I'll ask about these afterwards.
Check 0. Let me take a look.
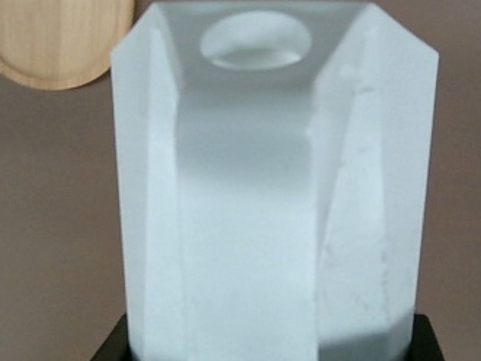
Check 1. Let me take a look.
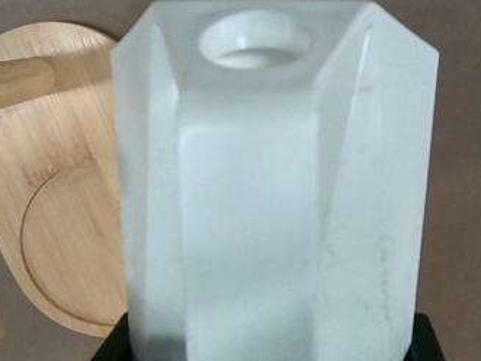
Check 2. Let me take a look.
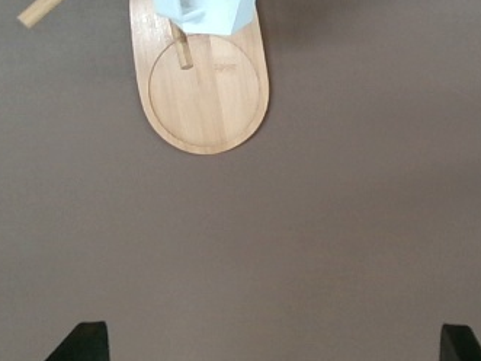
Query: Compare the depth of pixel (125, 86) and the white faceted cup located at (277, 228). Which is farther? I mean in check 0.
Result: Pixel (125, 86).
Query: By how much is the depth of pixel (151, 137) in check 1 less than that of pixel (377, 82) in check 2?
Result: 49.5 centimeters.
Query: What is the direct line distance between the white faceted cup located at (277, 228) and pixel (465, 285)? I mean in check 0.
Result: 48.2 centimeters.
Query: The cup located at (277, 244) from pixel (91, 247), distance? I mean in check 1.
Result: 32.7 centimeters.
